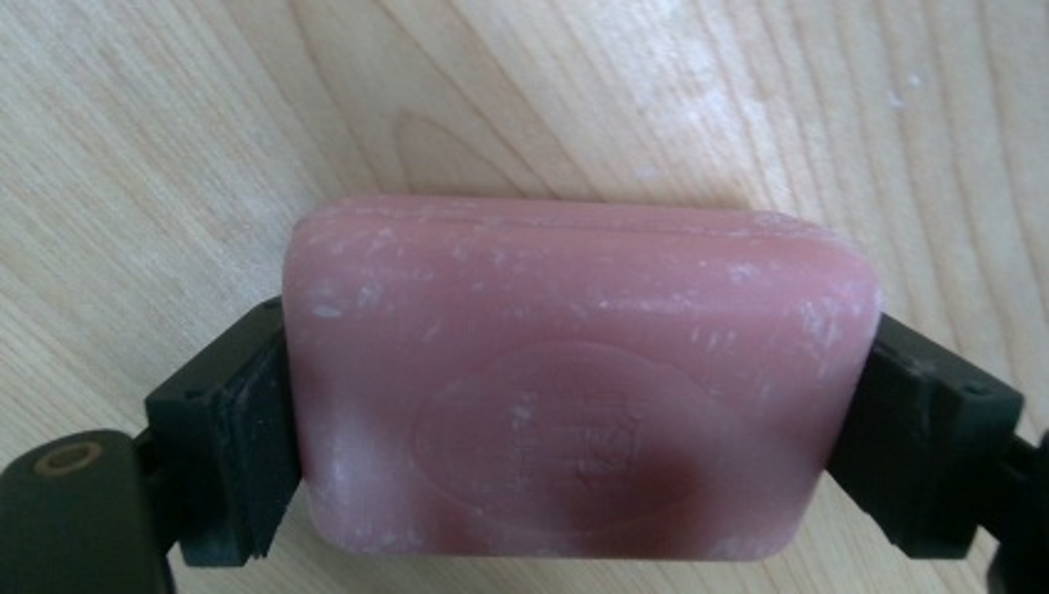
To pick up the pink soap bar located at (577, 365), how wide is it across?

50 millimetres

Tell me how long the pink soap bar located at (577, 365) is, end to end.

71 millimetres

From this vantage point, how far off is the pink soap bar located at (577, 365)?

64 millimetres

